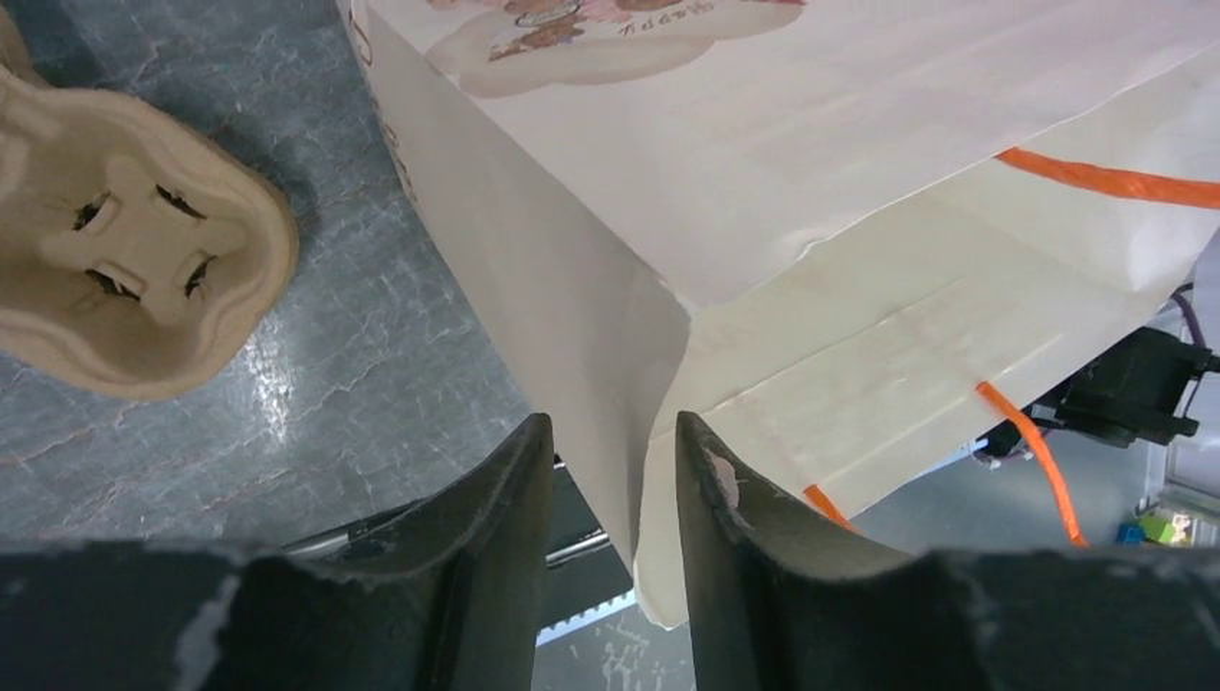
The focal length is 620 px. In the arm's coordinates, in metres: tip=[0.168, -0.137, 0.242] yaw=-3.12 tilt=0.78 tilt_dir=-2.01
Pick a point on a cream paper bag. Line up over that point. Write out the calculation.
Cream paper bag: at (747, 244)
Going straight down, the gripper lands at: (452, 308)
Error right in the picture ≈ 0.015 m
Error up in the picture ≈ 0.043 m
Picture right, in the arm's axes = (cos(yaw), sin(yaw)) = (cos(-3.12), sin(-3.12)) = (-1.000, -0.022)
Picture up, in the arm's axes = (-sin(yaw), cos(yaw)) = (0.022, -1.000)
Move = error right × picture right + error up × picture up = 0.015 × (-1.000, -0.022) + 0.043 × (0.022, -1.000) = (-0.014, -0.043) m
Target = tip + move = (0.168, -0.137) + (-0.014, -0.043) = (0.154, -0.180) m
Distance to move = √((-0.014)² + (-0.043)²) = 0.045 m
Lined up to begin with (within 0.02 m)? 0.045 ≥ 0.02, so no
